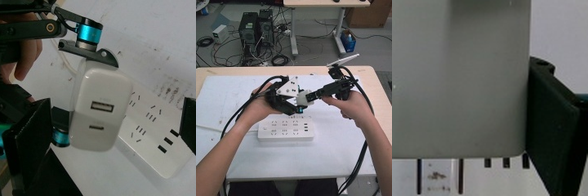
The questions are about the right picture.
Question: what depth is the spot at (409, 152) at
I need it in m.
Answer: 0.091 m

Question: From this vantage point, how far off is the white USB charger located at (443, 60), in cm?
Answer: 8.9 cm

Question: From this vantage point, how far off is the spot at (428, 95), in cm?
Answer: 9.0 cm

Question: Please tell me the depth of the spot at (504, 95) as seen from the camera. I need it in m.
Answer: 0.096 m

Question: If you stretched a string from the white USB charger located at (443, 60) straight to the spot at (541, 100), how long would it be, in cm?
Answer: 3.0 cm

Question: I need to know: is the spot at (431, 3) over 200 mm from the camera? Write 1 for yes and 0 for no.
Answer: 0

